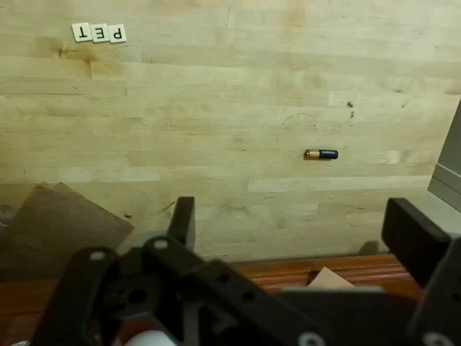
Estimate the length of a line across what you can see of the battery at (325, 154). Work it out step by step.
True size ≈ 5.6 cm
Edge pixels: (303, 154), (338, 154)
Size in pixels = 338 - 303 = 35 px
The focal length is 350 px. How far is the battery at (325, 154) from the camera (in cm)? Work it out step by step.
Distance from the camera = focal length * true size / size in pixels = 350 * 5.6 / 35 = 56.0 cm
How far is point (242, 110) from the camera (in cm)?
49.0
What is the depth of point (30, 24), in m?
0.393
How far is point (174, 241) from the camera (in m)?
0.118
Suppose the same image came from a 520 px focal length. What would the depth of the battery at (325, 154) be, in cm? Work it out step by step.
Distance from the camera = focal length * true size / size in pixels = 520 * 5.6 / 35 = 83.2 cm
